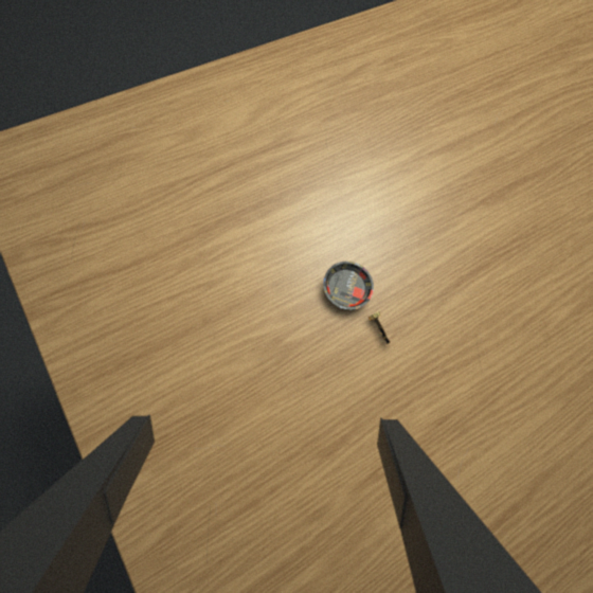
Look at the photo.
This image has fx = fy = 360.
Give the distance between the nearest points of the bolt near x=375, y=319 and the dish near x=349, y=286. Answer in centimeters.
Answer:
1.3cm.
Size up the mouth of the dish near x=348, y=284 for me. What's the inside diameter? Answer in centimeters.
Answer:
5.5cm.
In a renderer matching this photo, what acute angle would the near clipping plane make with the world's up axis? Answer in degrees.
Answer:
72°.
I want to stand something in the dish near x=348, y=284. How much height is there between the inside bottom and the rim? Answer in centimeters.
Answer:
0.9cm.
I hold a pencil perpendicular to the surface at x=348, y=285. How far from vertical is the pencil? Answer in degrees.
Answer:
0°.
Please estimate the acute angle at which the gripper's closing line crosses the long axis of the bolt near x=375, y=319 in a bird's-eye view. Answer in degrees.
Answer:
65°.
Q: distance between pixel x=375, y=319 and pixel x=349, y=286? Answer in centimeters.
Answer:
5.0cm.
